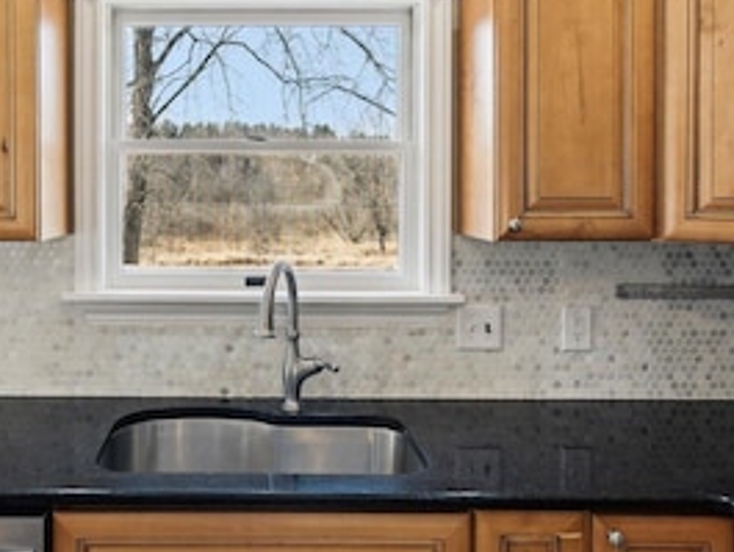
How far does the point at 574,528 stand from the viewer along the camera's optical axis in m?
1.77

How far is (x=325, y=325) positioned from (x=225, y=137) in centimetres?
57

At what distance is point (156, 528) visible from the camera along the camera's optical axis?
166 cm

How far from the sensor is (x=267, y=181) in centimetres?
249

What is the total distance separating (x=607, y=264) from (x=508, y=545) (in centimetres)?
96

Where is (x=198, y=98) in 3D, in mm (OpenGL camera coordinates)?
(-461, 481, -2439)

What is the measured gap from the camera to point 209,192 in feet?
8.09

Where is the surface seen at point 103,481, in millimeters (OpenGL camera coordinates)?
(-490, -380, -1678)

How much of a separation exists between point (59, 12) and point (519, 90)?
111 cm

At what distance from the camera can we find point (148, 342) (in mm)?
2366

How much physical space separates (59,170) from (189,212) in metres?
0.40

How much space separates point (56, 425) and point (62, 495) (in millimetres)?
483

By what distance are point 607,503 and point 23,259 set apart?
148 centimetres

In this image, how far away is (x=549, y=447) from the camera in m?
2.07

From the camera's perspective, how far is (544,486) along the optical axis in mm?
1799

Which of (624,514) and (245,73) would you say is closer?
(624,514)

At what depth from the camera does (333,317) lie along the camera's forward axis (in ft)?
7.97

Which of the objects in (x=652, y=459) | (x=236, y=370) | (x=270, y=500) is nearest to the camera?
(x=270, y=500)

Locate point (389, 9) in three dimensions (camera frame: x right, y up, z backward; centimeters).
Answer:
(5, 70, -244)

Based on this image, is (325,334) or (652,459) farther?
(325,334)

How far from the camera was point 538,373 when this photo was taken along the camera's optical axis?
8.20ft

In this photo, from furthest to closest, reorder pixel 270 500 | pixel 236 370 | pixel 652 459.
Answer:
pixel 236 370 → pixel 652 459 → pixel 270 500

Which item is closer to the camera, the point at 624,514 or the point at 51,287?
the point at 624,514
